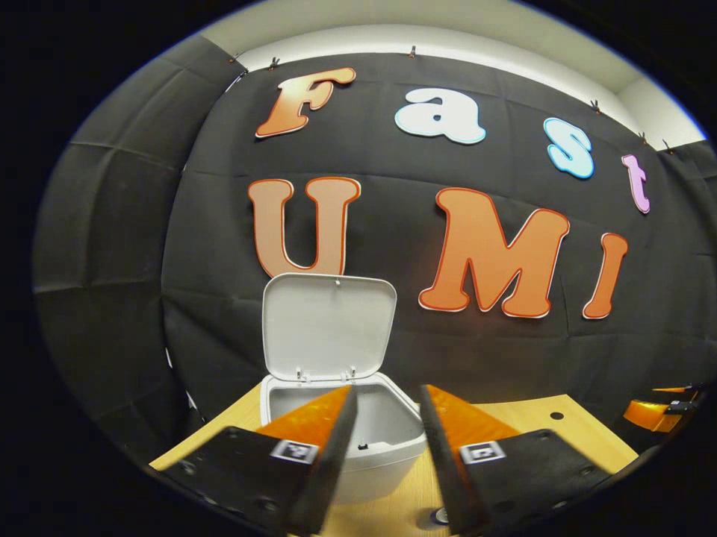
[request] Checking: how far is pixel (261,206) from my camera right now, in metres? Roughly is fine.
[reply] 0.61 metres
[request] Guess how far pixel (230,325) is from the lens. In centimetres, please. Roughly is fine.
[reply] 68 centimetres
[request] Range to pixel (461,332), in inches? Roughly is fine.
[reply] 22 inches
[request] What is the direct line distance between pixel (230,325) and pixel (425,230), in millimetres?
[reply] 664 millimetres
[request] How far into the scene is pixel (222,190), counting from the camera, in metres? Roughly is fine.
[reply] 0.62 metres
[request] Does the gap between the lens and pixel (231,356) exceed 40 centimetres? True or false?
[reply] true
